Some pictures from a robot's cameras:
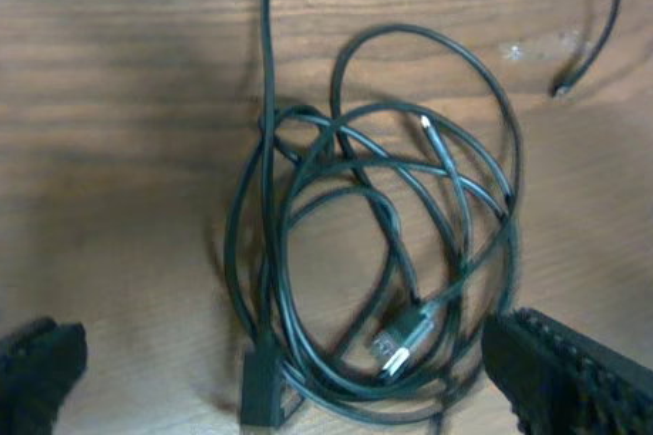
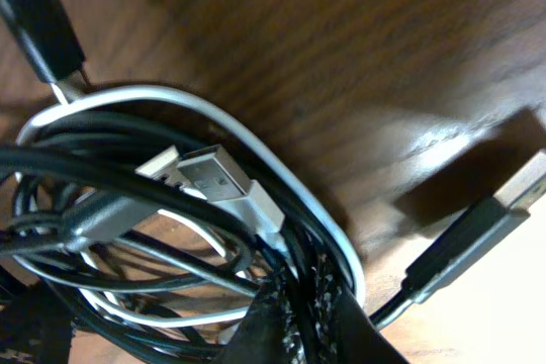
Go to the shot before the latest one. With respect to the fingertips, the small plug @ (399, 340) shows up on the right side of the frame.
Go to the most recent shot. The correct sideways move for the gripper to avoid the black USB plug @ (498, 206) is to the left.
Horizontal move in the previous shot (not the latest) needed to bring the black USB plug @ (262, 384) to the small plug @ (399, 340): right.
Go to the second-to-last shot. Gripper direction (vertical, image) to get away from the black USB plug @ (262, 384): up.
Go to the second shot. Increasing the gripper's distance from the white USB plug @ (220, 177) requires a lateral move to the right.
